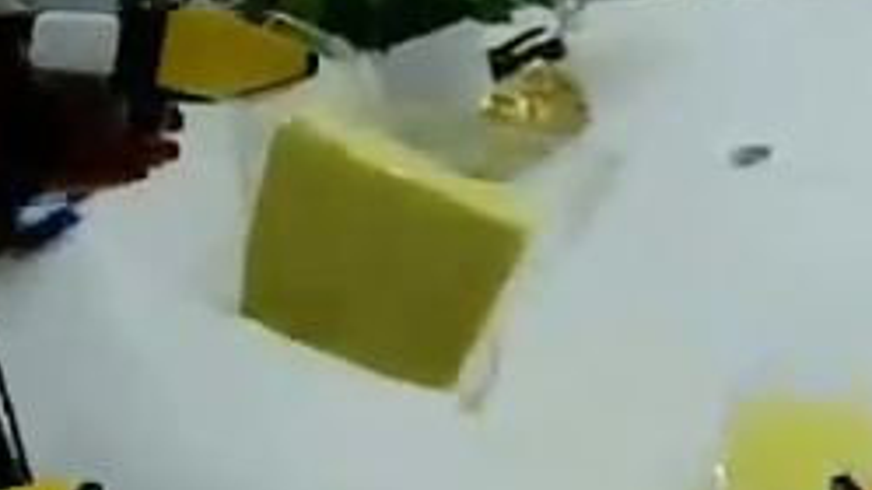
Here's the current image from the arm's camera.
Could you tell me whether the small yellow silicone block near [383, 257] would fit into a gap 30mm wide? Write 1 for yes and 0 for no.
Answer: 0
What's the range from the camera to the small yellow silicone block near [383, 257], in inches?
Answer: Maybe 8.1in.
